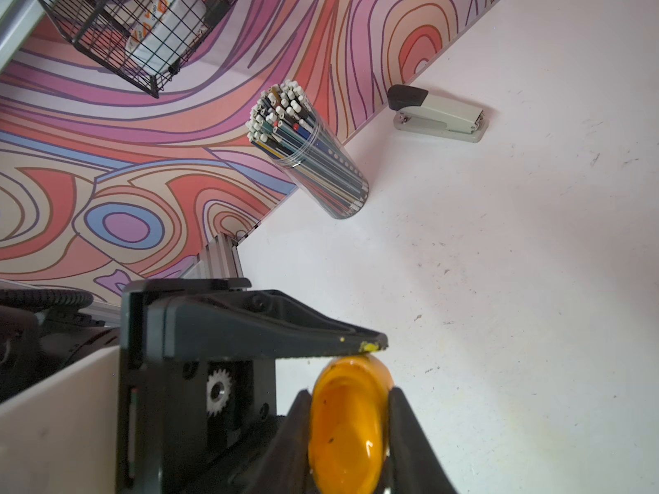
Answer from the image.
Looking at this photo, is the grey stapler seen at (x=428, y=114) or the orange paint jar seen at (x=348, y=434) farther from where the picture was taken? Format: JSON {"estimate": "grey stapler"}
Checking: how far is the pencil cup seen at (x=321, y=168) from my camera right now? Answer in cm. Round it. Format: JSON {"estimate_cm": 37}
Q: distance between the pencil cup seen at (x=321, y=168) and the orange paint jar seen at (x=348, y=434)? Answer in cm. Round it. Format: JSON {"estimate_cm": 32}
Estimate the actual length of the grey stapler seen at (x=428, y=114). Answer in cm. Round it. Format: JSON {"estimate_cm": 15}
